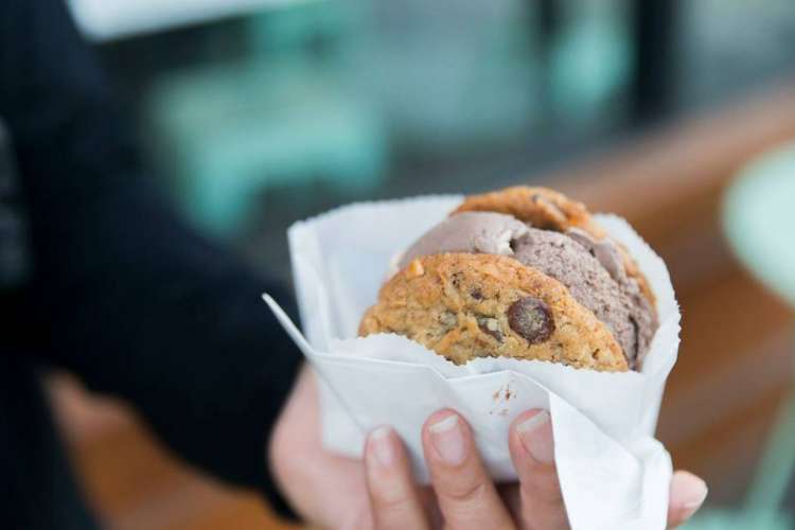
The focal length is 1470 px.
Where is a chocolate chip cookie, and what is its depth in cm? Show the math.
Position in the image: (491, 313)
Edge pixels: (381, 292), (620, 347)
Size in pixels = sqrt((620 - 381)^2 + (347 - 292)^2) = 245 px
Real size: about 7.7 cm
Depth = focal length * real size / size in pixels = 1470 * 7.7 / 245 = 46.2 cm
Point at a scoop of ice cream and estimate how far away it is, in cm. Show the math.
Position in the image: (557, 263)
Edge pixels: (444, 221), (652, 312)
Size in pixels = sqrt((652 - 444)^2 + (312 - 221)^2) = 227 px
Real size: about 7.4 cm
Depth = focal length * real size / size in pixels = 1470 * 7.4 / 227 = 47.9 cm
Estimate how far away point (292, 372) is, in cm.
61.3
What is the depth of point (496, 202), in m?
0.494
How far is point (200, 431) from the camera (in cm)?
65.7
